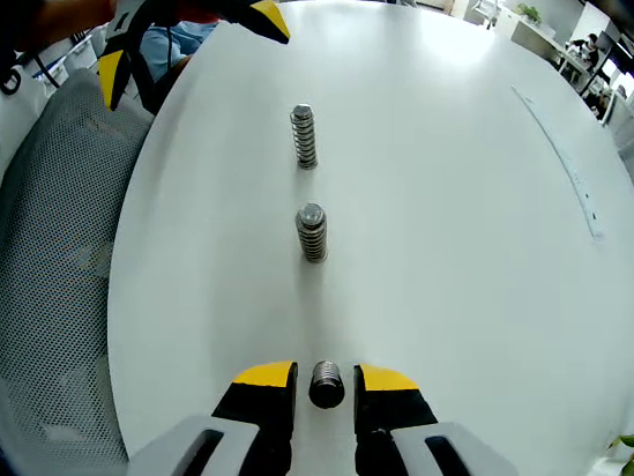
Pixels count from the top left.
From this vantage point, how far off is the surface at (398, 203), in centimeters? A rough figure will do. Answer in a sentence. Looking through the camera, the surface at (398, 203) is about 18 cm away.
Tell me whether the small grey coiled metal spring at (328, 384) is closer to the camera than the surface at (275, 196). yes
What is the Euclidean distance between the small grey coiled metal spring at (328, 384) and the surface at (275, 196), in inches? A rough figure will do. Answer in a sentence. Taking depth into account, the small grey coiled metal spring at (328, 384) and the surface at (275, 196) are 6 in apart.
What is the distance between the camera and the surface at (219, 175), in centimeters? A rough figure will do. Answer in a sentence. The camera sees the surface at (219, 175) at a depth of 20 cm.
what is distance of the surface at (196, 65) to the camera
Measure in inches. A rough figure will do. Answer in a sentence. The depth of the surface at (196, 65) is 11 in.
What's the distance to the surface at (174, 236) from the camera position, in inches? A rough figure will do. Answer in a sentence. The surface at (174, 236) is at a depth of 7 in.
